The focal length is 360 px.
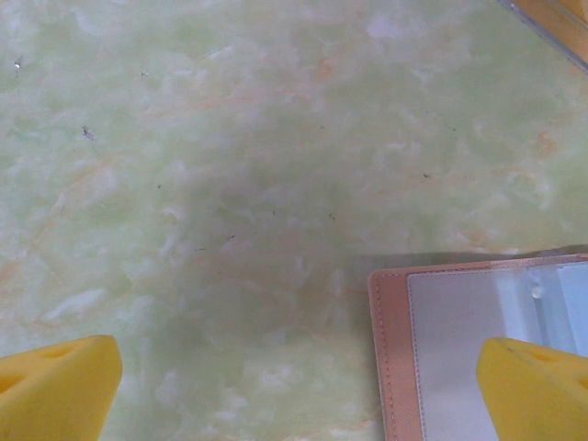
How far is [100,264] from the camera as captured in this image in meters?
0.180

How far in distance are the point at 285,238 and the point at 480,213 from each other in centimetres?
9.9

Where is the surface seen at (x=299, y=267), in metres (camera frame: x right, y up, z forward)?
(0.002, -0.023, 0.177)

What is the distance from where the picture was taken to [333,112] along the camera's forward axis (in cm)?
19.3

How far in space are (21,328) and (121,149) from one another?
10.1 centimetres

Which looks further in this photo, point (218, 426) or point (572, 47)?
point (572, 47)

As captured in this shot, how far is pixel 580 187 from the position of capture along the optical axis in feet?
0.595

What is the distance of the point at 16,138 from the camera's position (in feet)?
0.638

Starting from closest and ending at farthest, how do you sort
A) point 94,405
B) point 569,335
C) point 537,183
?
point 94,405, point 569,335, point 537,183

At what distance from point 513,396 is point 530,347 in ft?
0.038

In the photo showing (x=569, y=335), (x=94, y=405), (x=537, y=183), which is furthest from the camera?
(x=537, y=183)

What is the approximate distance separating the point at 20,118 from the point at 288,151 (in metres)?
0.149

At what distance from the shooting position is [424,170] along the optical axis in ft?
0.608

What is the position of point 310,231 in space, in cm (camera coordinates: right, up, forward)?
(0.8, -0.6, 18.1)

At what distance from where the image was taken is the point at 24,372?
7.0cm

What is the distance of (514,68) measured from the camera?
195mm

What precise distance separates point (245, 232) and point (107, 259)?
0.233 feet

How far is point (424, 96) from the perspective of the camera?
193mm

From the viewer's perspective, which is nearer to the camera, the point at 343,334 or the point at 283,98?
the point at 343,334

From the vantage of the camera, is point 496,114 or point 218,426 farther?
point 496,114

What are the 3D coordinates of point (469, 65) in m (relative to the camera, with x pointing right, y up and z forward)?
(0.097, 0.085, 0.196)

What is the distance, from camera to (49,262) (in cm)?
18.1

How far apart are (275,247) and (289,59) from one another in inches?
4.14
